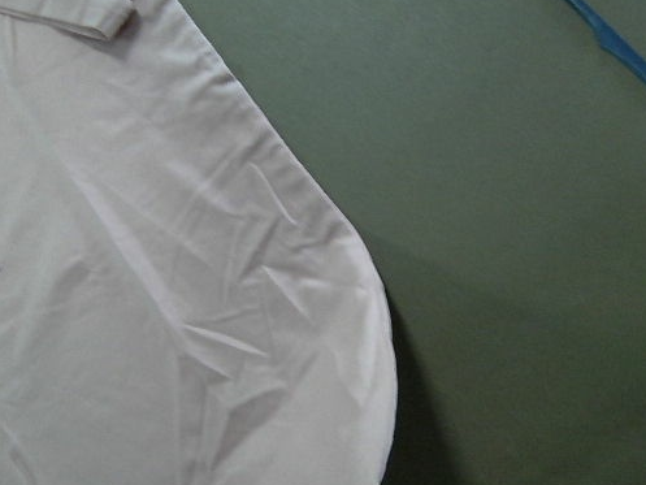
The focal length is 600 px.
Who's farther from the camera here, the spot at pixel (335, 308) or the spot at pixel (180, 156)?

The spot at pixel (180, 156)

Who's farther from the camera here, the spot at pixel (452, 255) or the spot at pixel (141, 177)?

The spot at pixel (141, 177)

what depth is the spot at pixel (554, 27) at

30.0 cm

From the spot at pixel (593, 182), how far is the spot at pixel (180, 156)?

22.6 cm

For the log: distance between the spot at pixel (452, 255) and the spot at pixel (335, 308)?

6.5 cm

